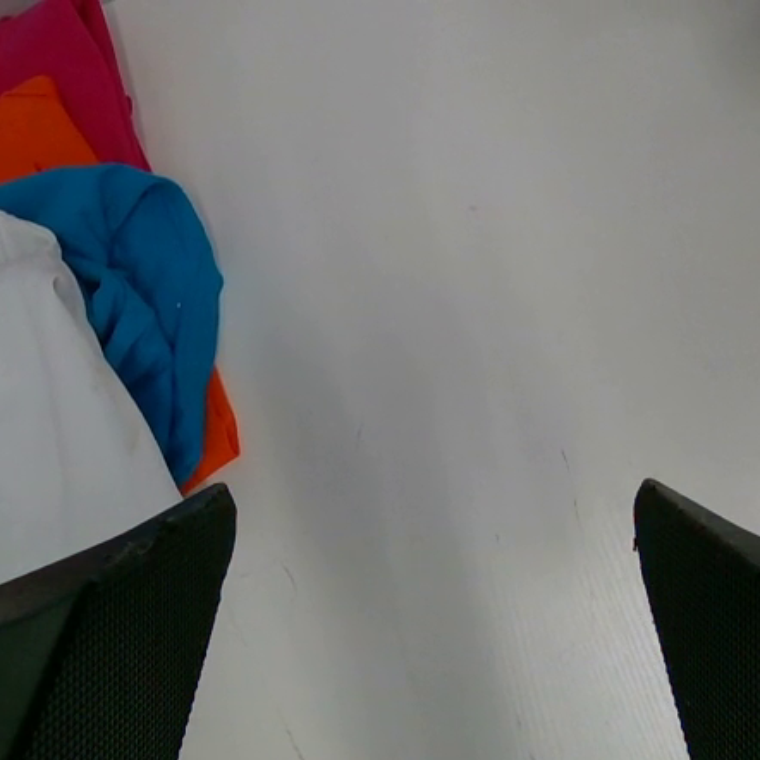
Question: if the hand moves 4.7cm straight ahead, does it still fall short of the white t-shirt at (23,456)
Answer: Yes

Question: Left or right: which way must the jaws travel to line up with the orange t-shirt at (26,136)?
Answer: Left

Question: In a straight line, how far is the pink t-shirt at (61,42) from the fingertips? Roughly is fine.
Answer: 41cm

